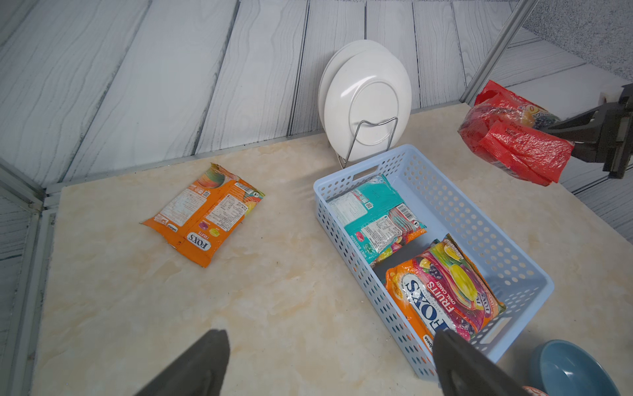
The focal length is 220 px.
[request] Horizontal alignment with the teal candy bag at [379, 220] requires moving which way, left or right?
[reply] Right.
[request] Which is closer to the end-of-arm tool, the orange candy bag at [196, 221] or the light blue basket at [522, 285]?
[reply] Nearer: the orange candy bag
[request] For alignment with the red candy bag at [499, 134], would you move the gripper left or right?
[reply] Going by the photo, right.
[request] Find the distance between the teal candy bag at [379, 220] and the camera. [inches]
[reply] Somewhere near 15.8 inches.
